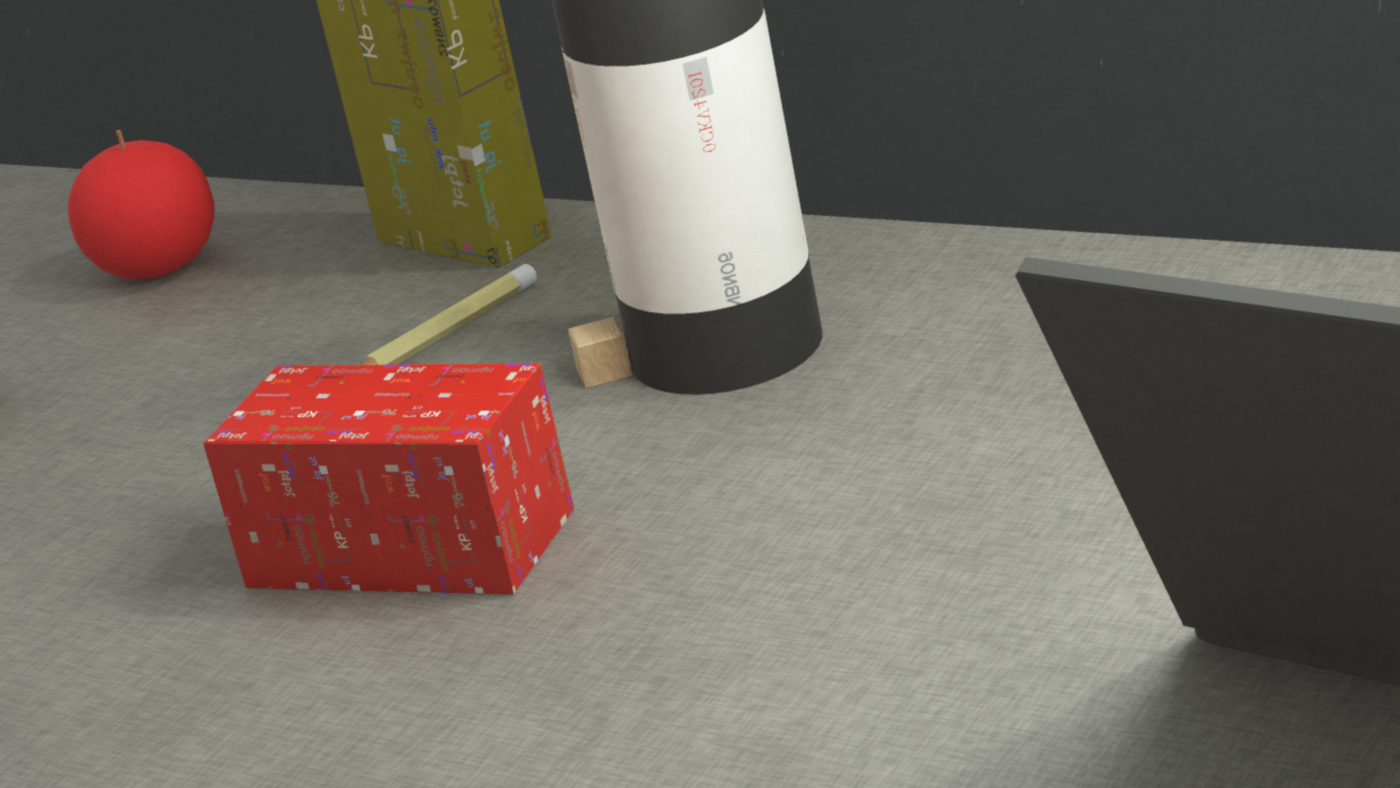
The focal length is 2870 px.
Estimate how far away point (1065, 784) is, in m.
0.950
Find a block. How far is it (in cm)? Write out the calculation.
Pixel: (600, 352)
Endpoints: (592, 322), (608, 382)
Apparent size = √((608 - 592)² + (382 - 322)²) = 62 px
Real size ≈ 2.8 cm
Depth = focal length · real size / apparent size = 2870 · 2.8 / 62 = 129.6 cm
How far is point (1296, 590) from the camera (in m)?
0.950
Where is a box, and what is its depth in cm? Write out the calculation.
Pixel: (392, 477)
Endpoints: (214, 481), (566, 478)
Apparent size = √((566 - 214)² + (481 - 478)²) = 352 px
Real size ≈ 14.2 cm
Depth = focal length · real size / apparent size = 2870 · 14.2 / 352 = 115.8 cm
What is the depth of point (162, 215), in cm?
145.8
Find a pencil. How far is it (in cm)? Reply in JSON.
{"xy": [453, 317], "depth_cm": 136.1}
